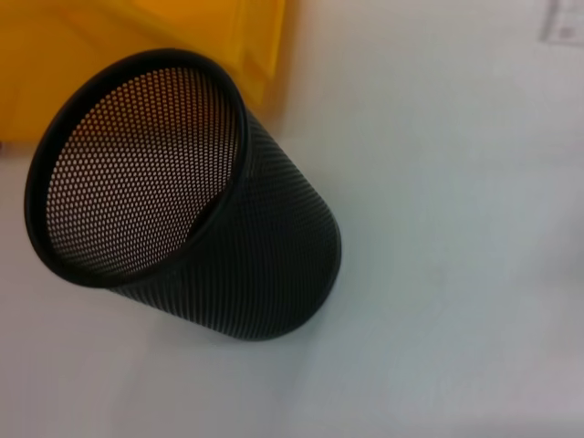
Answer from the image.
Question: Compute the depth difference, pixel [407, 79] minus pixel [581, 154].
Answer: ~4.5 centimetres.

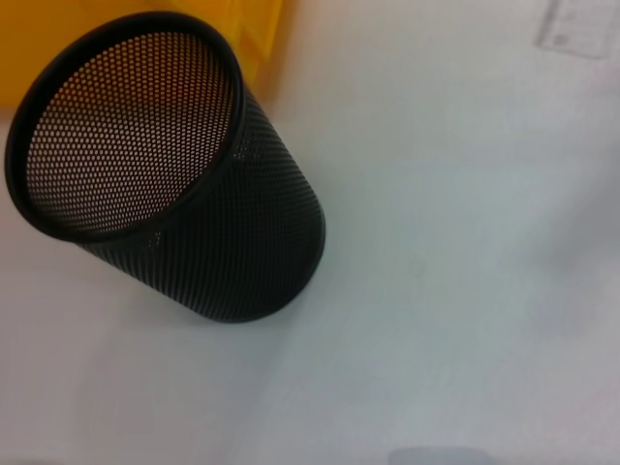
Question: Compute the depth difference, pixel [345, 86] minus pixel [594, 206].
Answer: ~6.0 centimetres.

